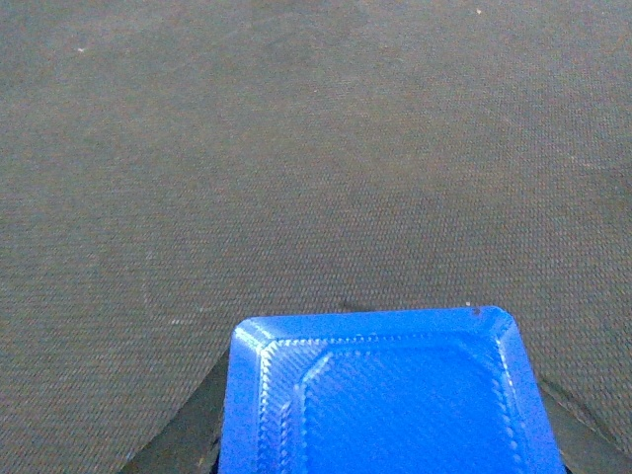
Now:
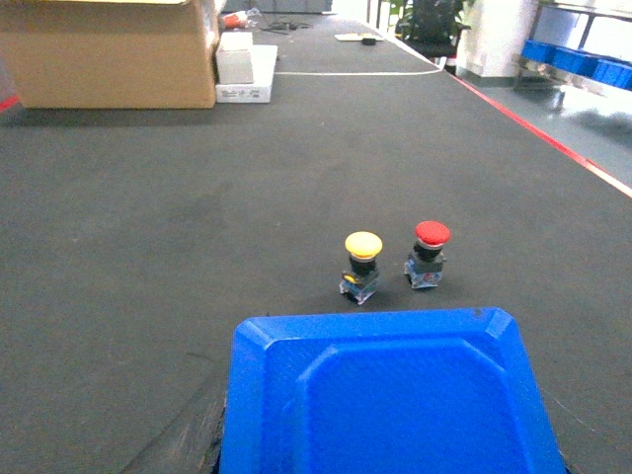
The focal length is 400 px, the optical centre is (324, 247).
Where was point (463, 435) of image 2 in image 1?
on the gripper
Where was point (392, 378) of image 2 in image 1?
moved
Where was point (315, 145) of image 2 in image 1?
out of view
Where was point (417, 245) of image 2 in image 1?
out of view
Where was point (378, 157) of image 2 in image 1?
out of view
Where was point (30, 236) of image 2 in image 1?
[6, 44]
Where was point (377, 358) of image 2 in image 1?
moved
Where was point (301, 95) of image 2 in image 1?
out of view
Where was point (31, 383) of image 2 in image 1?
out of view
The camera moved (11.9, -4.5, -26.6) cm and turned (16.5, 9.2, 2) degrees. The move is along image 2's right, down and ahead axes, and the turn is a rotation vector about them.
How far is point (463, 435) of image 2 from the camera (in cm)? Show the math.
Match in image 1: it moves with the camera, so can't triangulate
Depth ≈ 6.1 cm
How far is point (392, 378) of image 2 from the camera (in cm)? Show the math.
Match in image 1: it moved, so can't triangulate
Depth ≈ 6.4 cm
